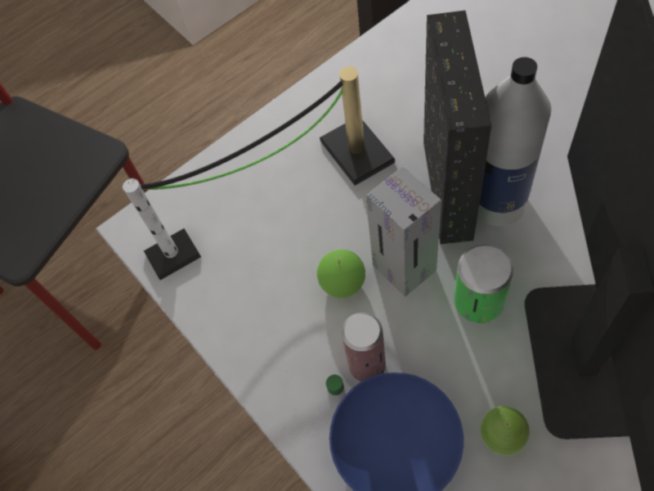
- camera proximity the can at <482, 283> vs the spot at <548, 168>: the can at <482, 283>
- camera proximity the bottle at <513, 143> vs the spot at <287, 87>: the bottle at <513, 143>
- camera proximity the spot at <393, 209> vs the spot at <100, 236>: the spot at <393, 209>
- camera proximity the cylinder at <334, 385> vs the spot at <249, 47>: the cylinder at <334, 385>
- distance camera to the box at <404, 230>: 917 mm
